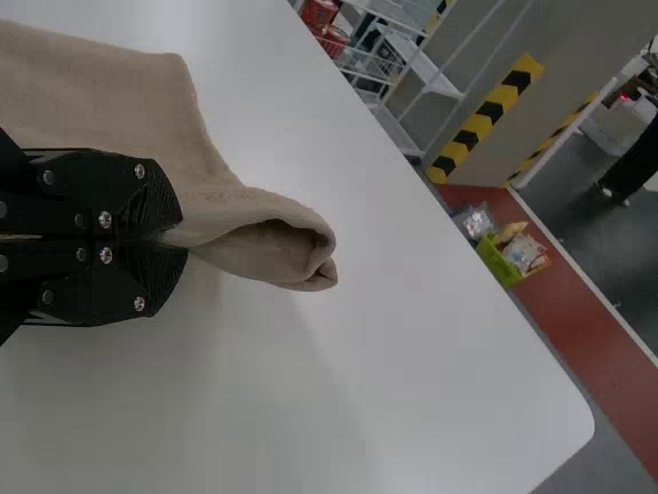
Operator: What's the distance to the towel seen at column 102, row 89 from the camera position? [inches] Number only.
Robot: 15.0
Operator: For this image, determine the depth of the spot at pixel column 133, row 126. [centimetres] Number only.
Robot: 37.7
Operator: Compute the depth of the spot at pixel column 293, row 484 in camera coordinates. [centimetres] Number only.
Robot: 27.5
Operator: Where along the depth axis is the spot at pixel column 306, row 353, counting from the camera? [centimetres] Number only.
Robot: 34.1
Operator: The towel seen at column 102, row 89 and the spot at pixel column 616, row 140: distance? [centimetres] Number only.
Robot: 696.3
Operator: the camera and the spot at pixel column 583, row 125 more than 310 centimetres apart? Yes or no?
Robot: Yes.
